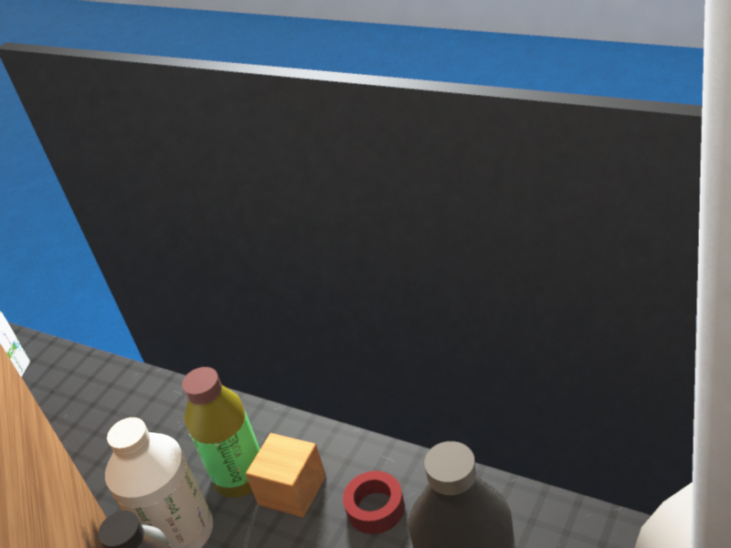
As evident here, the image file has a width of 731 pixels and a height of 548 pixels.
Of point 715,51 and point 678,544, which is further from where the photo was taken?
point 678,544

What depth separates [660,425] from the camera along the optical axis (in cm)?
113.5

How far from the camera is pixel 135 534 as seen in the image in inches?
25.05

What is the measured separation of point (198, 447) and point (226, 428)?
0.119ft

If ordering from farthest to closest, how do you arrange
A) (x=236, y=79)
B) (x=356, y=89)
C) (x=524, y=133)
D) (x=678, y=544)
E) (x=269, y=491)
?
1. (x=236, y=79)
2. (x=356, y=89)
3. (x=524, y=133)
4. (x=269, y=491)
5. (x=678, y=544)

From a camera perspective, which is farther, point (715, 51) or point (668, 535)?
point (668, 535)

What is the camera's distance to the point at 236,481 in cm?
77.3

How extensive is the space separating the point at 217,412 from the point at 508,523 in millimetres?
279

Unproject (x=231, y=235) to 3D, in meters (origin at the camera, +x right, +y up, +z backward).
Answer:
(-0.198, 0.057, -1.306)

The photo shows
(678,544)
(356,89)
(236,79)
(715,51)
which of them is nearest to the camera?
(715,51)

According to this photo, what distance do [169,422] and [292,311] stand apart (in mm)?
500

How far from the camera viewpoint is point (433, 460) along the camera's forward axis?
1.738 ft

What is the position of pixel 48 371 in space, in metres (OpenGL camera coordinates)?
(-0.345, -0.106, -0.962)

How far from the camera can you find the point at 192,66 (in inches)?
44.16

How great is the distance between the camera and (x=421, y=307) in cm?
120.7

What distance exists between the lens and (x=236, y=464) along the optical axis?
29.96 inches

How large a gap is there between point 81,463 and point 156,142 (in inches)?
21.42

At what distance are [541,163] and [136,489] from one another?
54.2 centimetres

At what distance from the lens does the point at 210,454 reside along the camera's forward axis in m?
0.750

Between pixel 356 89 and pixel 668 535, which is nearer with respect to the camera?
pixel 668 535

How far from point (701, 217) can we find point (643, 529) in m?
0.272

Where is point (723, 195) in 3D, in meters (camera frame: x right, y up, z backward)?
(0.133, 0.029, -0.327)

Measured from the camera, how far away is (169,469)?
2.291ft
